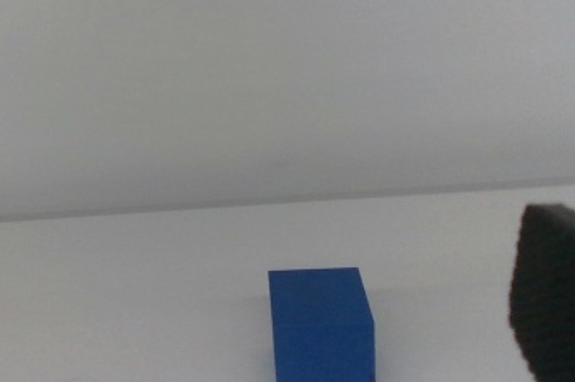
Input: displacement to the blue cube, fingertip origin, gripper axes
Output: The hand-frame displacement from the fingertips to the blue cube is 6.2 cm right, 16.2 cm down and 19.8 cm forward.
